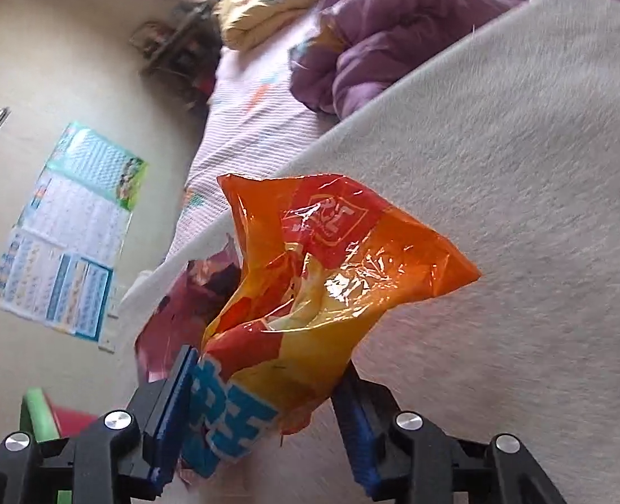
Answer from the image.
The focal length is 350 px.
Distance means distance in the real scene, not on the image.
distance point (97, 168) to point (304, 399) ... 202 cm
measured distance point (84, 277) to point (518, 328) ... 174 cm
range offset point (97, 168) behind point (84, 277) ... 24 cm
nearer item, point (301, 408) vs point (518, 328) ... point (301, 408)
point (108, 270) camera range ... 154 cm
farther item, point (304, 399) vs point (512, 201) ... point (512, 201)
